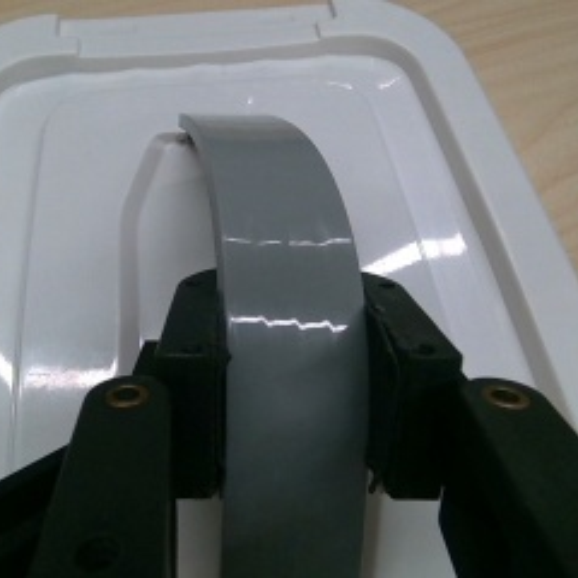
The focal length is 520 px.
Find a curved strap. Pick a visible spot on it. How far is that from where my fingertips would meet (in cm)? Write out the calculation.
Where the fingertips would meet: at (288, 324), depth ≈ 11.4 cm
Curved strap: at (295, 485), depth ≈ 7.5 cm
Ahead = object depth - fingertip depth = 7.5 - 11.4 = -3.9 cm
Right of the fingertips ≈ -0.2 cm
Down from the fingertips ≈ 2.1 cm
Straight-line distance = √(ahead² + right² + down²) = √((-3.9)² + (-0.2)² + 2.1²) = 4.4 cm
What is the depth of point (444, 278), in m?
0.14
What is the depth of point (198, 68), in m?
0.18
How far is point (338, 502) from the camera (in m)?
0.08
